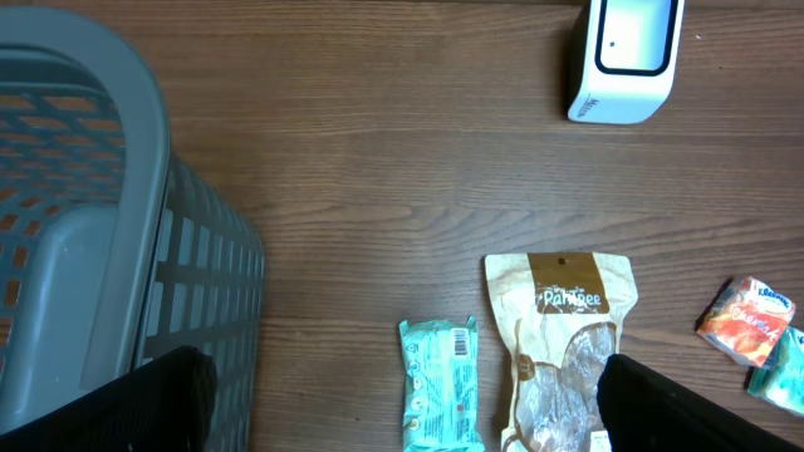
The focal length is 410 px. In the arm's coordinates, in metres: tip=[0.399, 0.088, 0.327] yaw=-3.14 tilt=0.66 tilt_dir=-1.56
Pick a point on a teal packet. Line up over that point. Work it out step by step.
Teal packet: pixel (440, 343)
Going straight down, the gripper lands at: (403, 325)
Error right in the picture ≈ 0.037 m
Error up in the picture ≈ -0.016 m
Picture right, in the arm's axes = (cos(yaw), sin(yaw)) = (cos(-3.14), sin(-3.14)) = (-1.000, -0.002)
Picture up, in the arm's axes = (-sin(yaw), cos(yaw)) = (0.002, -1.000)
Move = error right × picture right + error up × picture up = 0.037 × (-1.000, -0.002) + (-0.016) × (0.002, -1.000) = (-0.037, 0.016) m
Target = tip + move = (0.399, 0.088) + (-0.037, 0.016) = (0.362, 0.104) m
Length of the move = √((-0.037)² + 0.016²) = 0.040 m
Lined up already (within 0.02 m)? 0.040 ≥ 0.02, so no
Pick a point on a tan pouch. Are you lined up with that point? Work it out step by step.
Tan pouch: pixel (562, 294)
Going straight down, the gripper lands at: (403, 325)
Error right in the picture ≈ 0.153 m
Error up in the picture ≈ 0.031 m
Picture right, in the arm's axes = (cos(yaw), sin(yaw)) = (cos(-3.14), sin(-3.14)) = (-1.000, -0.002)
Picture up, in the arm's axes = (-sin(yaw), cos(yaw)) = (0.002, -1.000)
Move = error right × picture right + error up × picture up = 0.153 × (-1.000, -0.002) + 0.031 × (0.002, -1.000) = (-0.153, -0.031) m
Target = tip + move = (0.399, 0.088) + (-0.153, -0.031) = (0.246, 0.057) m
Length of the move = √((-0.153)² + (-0.031)²) = 0.156 m
Lined up (within 0.02 m)? 0.156 ≥ 0.02, so no
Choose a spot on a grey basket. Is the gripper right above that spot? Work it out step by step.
Grey basket: pixel (132, 261)
Going straight down, the gripper lands at: (403, 325)
Error right in the picture ≈ -0.087 m
Error up in the picture ≈ 0.028 m
Picture right, in the arm's axes = (cos(yaw), sin(yaw)) = (cos(-3.14), sin(-3.14)) = (-1.000, -0.002)
Picture up, in the arm's axes = (-sin(yaw), cos(yaw)) = (0.002, -1.000)
Move = error right × picture right + error up × picture up = -0.087 × (-1.000, -0.002) + 0.028 × (0.002, -1.000) = (0.087, -0.028) m
Target = tip + move = (0.399, 0.088) + (0.087, -0.028) = (0.486, 0.060) m
Length of the move = √(0.087² + (-0.028)²) = 0.091 m
Lined up (within 0.02 m)? 0.091 ≥ 0.02, so no
